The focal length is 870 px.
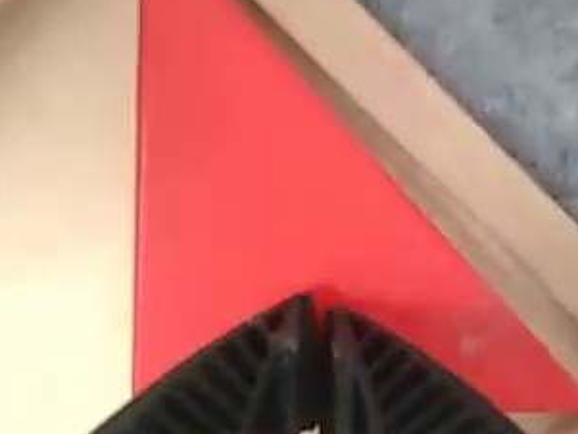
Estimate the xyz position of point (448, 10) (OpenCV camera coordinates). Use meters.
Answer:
(0.024, -0.031, 0.127)

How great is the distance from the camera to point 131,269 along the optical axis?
131 millimetres

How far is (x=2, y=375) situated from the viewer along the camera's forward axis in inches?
5.26

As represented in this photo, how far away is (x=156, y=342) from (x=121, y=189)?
0.02 meters

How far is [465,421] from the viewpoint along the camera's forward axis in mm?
100

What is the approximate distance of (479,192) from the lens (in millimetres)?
122

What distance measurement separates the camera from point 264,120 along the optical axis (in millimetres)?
114

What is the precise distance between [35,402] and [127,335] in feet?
0.06

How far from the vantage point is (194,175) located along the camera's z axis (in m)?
0.12

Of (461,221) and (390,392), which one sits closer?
(390,392)

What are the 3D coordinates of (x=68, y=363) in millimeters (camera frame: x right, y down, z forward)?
(-32, 22, 133)

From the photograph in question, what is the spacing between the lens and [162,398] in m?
0.10

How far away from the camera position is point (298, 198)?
11.7cm

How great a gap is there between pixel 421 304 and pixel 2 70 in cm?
6.7

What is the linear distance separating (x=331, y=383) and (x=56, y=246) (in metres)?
0.05

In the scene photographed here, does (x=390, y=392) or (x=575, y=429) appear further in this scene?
(x=575, y=429)

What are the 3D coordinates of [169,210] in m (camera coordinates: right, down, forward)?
(-0.016, -0.001, 0.117)

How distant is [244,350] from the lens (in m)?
0.11
